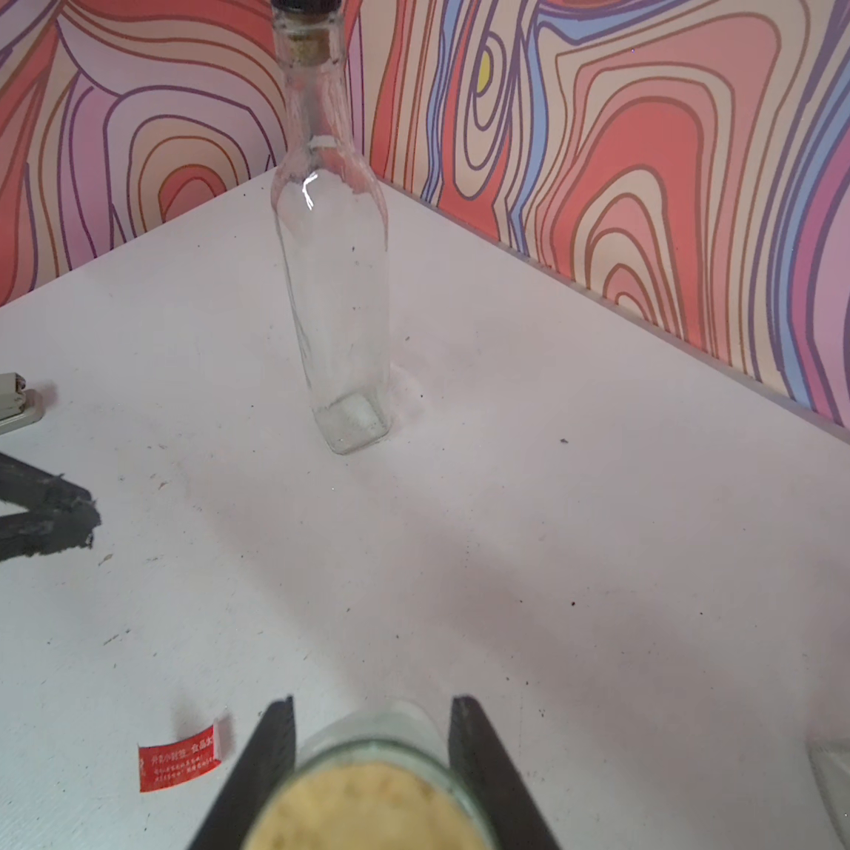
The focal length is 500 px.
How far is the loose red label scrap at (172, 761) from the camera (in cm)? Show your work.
Physical size ≈ 4.3 cm
Edge pixels: (139, 772), (214, 749)
Apparent size = sqrt((214 - 139)^2 + (772 - 749)^2) = 78 px
Distance from the camera = focal length * physical size / apparent size = 500 * 4.3 / 78 = 27.6 cm
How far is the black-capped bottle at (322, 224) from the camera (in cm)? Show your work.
Physical size ≈ 6.3 cm
Edge pixels: (277, 233), (387, 212)
Apparent size = sqrt((387 - 277)^2 + (233 - 212)^2) = 112 px
Distance from the camera = focal length * physical size / apparent size = 500 * 6.3 / 112 = 28.1 cm
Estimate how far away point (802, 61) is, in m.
0.334
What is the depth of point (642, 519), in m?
0.365
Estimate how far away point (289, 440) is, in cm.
41.5
